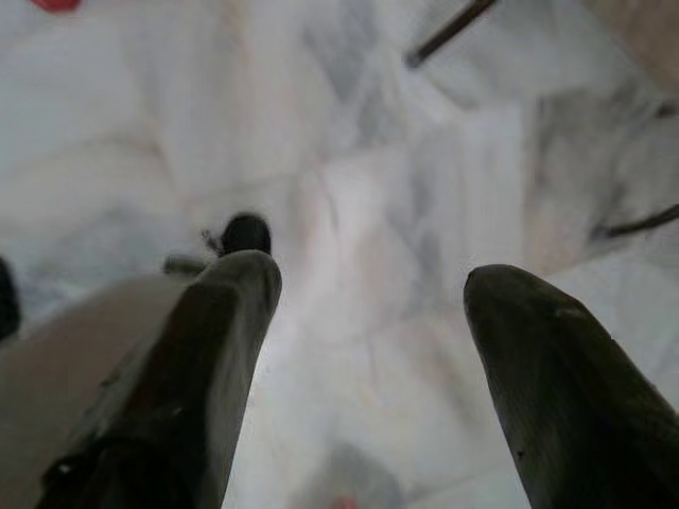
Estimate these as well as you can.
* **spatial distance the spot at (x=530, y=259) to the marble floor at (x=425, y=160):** 11.0 inches
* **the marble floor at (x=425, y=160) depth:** 27.5 inches
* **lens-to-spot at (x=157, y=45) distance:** 23.0 inches
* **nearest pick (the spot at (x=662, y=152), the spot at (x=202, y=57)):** The spot at (x=202, y=57)
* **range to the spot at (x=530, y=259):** 30.8 inches
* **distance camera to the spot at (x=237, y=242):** 24.3 inches
